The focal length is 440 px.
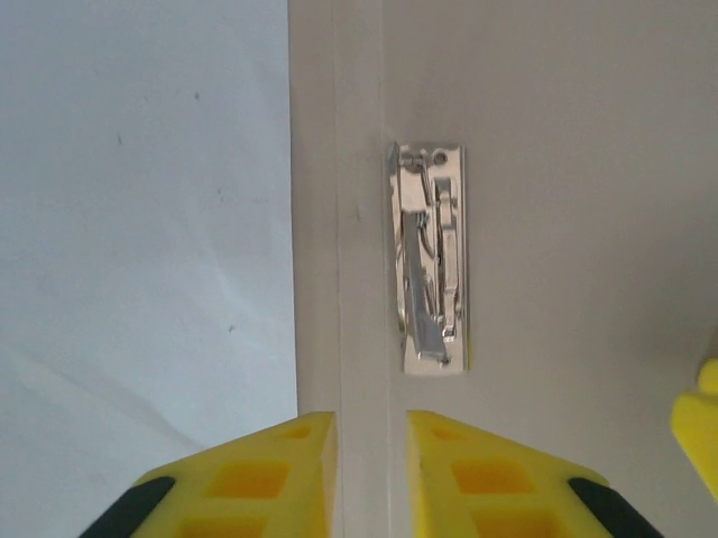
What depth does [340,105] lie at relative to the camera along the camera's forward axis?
0.620ft

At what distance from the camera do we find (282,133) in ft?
0.613

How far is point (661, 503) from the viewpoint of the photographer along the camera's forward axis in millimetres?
203

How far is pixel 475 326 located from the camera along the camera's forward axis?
194 mm

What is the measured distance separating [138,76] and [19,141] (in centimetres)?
5.5

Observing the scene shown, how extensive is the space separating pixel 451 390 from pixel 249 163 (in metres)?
0.131

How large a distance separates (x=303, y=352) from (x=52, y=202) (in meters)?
0.121

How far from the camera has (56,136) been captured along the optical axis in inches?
7.08

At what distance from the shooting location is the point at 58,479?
0.181 m

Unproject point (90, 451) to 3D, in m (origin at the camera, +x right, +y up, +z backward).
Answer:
(-0.114, -0.076, -0.181)

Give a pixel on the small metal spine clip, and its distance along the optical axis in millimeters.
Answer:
(432, 258), 192 millimeters

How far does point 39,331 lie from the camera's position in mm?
180

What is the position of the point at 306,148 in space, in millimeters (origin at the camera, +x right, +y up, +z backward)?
(-25, 52, -188)

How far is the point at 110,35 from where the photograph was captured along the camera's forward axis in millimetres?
181

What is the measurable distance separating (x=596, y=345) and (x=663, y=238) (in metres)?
0.059
